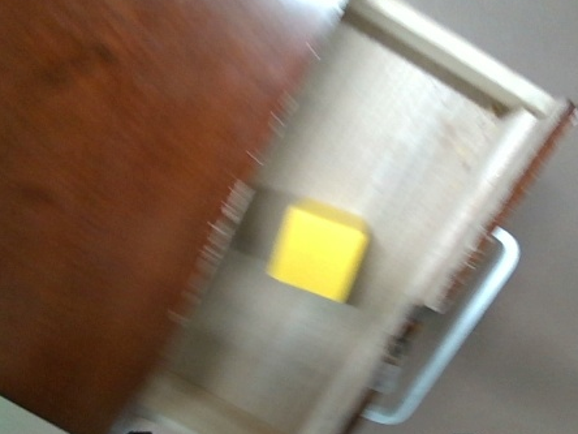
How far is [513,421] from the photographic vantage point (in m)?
0.481

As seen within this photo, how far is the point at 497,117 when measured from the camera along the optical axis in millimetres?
333

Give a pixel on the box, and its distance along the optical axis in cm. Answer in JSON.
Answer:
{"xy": [57, 133], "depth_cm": 29.8}

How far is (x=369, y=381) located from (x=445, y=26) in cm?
30.9

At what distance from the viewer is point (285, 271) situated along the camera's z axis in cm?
33.0

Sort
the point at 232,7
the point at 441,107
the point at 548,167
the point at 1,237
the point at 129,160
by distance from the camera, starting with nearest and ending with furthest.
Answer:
the point at 232,7 < the point at 129,160 < the point at 1,237 < the point at 441,107 < the point at 548,167

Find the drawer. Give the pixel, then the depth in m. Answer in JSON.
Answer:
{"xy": [240, 369], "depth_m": 0.395}

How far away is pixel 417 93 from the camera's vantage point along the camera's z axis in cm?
33.8

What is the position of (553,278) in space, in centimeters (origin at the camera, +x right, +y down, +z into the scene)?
(25.0, 5.7, 45.3)

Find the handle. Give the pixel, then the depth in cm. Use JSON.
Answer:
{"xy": [460, 330], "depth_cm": 33.5}

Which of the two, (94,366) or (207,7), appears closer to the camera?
(207,7)

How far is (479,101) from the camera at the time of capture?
0.331m

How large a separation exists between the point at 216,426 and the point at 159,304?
0.403 feet

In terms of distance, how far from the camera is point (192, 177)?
0.941 feet

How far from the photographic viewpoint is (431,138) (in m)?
0.343

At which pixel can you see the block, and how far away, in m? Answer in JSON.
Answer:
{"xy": [319, 253], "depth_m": 0.323}

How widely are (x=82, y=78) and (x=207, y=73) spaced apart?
7.0 centimetres

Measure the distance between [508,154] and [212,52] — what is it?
180 millimetres

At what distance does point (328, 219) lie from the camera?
322mm

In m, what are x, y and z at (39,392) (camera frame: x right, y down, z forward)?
(-0.160, 0.113, 0.330)
